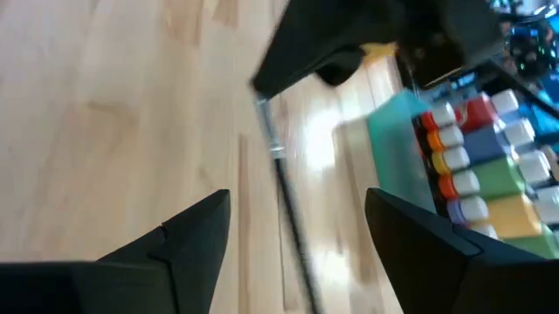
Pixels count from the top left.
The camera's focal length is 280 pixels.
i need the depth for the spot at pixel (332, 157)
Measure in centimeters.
35.3 cm
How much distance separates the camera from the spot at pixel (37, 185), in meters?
0.162 m
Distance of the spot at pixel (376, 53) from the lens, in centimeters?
50.3 cm
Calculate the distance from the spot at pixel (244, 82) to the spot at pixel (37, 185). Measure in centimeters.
19.6 cm
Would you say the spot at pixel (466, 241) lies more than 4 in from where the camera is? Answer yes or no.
no
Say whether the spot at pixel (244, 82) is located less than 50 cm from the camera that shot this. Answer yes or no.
yes
